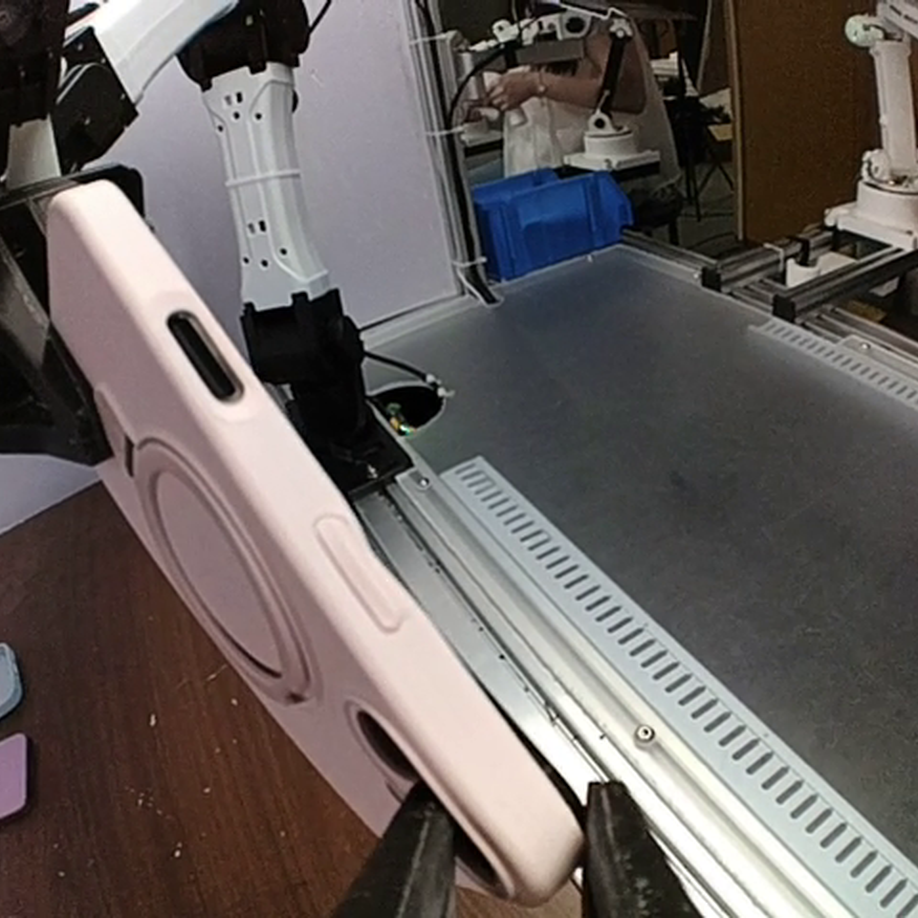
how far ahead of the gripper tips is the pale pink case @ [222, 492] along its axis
About 16 mm.
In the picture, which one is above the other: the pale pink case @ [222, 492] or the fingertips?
The pale pink case @ [222, 492].
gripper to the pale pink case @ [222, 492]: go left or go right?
Left.
